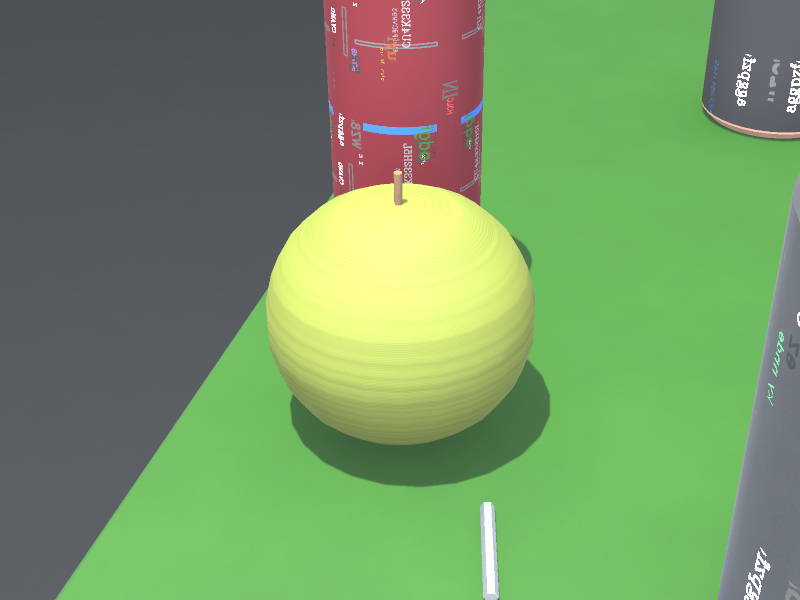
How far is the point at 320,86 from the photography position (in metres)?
2.170

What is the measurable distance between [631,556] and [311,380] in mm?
104

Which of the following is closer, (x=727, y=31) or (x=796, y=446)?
(x=796, y=446)

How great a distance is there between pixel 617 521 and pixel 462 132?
0.137 metres

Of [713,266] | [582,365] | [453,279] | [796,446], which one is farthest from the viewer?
[713,266]

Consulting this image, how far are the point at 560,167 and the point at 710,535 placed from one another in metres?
0.236

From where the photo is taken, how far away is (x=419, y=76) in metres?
0.375

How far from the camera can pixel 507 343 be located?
13.54 inches

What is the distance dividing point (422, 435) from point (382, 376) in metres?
0.029

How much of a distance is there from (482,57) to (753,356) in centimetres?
14.1

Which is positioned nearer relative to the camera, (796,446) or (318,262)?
(796,446)

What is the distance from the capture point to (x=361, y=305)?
1.084 feet

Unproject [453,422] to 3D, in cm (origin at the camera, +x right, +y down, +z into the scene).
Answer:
(1.6, 3.6, 34.9)

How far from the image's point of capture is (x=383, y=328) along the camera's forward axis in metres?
0.329

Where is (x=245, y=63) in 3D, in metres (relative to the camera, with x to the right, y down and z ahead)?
(-0.297, -0.454, 2.270)

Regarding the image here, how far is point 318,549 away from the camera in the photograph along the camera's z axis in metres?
0.339

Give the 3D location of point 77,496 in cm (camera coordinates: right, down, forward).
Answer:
(-34.2, 20.8, 125.3)

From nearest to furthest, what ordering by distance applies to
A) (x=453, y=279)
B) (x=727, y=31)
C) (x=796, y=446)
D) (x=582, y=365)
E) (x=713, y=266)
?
1. (x=796, y=446)
2. (x=453, y=279)
3. (x=582, y=365)
4. (x=713, y=266)
5. (x=727, y=31)

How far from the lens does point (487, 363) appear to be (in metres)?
0.340

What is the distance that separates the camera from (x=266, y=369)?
16.22 inches

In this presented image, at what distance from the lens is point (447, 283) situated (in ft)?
1.091

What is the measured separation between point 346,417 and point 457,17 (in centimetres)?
13.0
